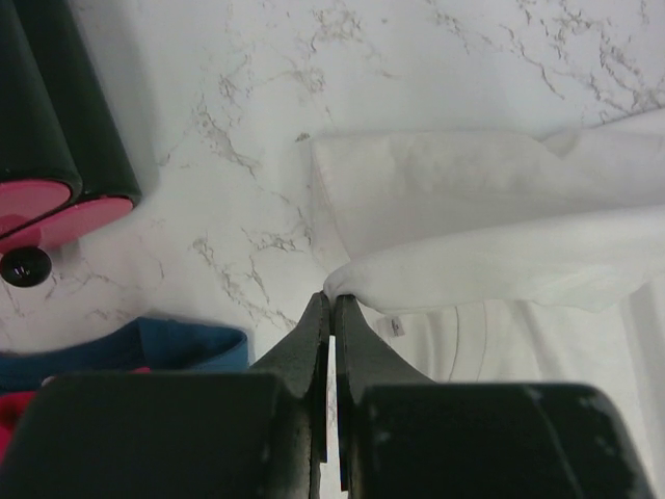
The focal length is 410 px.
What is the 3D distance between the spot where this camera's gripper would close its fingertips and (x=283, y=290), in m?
0.159

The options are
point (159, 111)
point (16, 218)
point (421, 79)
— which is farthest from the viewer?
point (159, 111)

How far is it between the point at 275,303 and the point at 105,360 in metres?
0.140

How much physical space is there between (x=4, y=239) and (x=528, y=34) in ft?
1.250

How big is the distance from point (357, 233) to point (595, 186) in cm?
15.4

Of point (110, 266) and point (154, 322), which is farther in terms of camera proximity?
point (110, 266)

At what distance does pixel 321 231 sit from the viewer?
0.983ft

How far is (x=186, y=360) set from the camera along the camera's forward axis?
0.298 metres

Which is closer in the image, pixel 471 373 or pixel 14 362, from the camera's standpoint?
pixel 471 373

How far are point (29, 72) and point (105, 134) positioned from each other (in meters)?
0.056

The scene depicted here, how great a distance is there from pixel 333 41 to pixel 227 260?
18.2 cm

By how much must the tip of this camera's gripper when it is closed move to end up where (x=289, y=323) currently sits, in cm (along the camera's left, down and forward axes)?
(3.5, 3.5, 15.3)

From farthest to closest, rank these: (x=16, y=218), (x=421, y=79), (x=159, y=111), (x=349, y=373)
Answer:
(x=159, y=111)
(x=421, y=79)
(x=16, y=218)
(x=349, y=373)

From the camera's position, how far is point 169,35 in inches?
12.52

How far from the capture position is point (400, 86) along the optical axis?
0.293m

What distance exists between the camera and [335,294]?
0.142 m

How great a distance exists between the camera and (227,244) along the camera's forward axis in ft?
1.014

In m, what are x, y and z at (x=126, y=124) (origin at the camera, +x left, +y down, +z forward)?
(0.169, -0.101, 0.322)

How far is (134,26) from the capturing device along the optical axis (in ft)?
1.057

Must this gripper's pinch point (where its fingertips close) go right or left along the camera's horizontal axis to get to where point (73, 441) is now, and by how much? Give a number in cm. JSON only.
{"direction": "left", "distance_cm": 1.9}

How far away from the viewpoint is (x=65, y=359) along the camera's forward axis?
316 mm

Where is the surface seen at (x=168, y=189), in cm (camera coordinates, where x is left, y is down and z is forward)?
(13.2, -4.8, 31.6)

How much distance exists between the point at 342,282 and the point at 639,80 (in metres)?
0.270

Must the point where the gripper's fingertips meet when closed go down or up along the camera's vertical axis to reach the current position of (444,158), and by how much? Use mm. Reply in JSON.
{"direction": "up", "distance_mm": 82}

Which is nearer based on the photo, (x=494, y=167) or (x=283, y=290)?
(x=494, y=167)

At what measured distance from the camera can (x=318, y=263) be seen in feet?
0.983

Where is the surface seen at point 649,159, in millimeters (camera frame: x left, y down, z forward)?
(-202, -59, 262)
